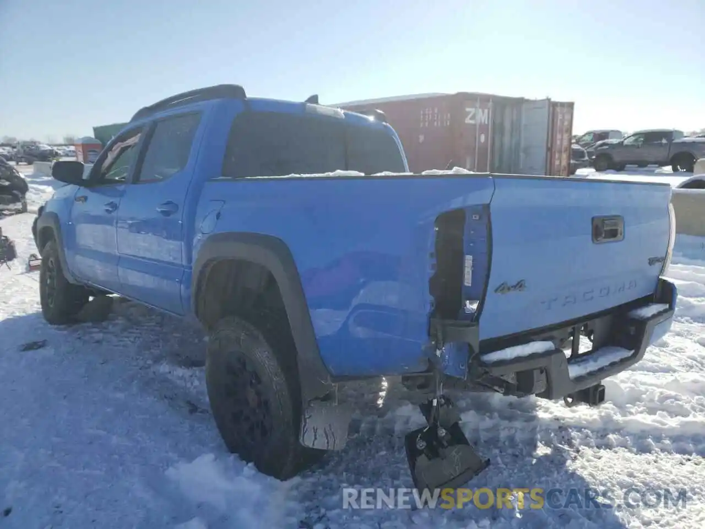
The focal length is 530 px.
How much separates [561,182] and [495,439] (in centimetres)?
157

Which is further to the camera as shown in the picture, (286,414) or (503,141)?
(503,141)

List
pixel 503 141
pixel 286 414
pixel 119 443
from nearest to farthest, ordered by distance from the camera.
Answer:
1. pixel 286 414
2. pixel 119 443
3. pixel 503 141

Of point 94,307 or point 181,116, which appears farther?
point 94,307

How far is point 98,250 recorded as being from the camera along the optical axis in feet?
13.9

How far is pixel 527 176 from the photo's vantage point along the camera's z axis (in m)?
2.19

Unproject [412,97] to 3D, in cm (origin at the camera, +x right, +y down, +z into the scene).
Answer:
(182, -505, 1608)

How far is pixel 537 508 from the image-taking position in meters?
2.49

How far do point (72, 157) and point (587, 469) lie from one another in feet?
148

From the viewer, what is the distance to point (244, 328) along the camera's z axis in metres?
2.66

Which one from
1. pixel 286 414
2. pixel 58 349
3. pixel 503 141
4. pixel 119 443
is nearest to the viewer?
pixel 286 414

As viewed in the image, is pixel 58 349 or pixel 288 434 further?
pixel 58 349

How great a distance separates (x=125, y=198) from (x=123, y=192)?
81mm

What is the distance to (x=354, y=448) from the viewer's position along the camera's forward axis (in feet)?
9.89

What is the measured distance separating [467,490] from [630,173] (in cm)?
2511

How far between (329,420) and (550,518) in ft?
3.59

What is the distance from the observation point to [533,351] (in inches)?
86.4

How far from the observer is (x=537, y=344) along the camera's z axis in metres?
2.26

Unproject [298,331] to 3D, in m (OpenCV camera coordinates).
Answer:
(-0.23, 0.29, 2.30)

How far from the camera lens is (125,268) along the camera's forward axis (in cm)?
384

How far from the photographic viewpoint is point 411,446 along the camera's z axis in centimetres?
222

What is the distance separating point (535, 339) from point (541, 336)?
0.07 meters

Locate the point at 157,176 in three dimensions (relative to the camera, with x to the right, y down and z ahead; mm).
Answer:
(-1332, -600, 3635)
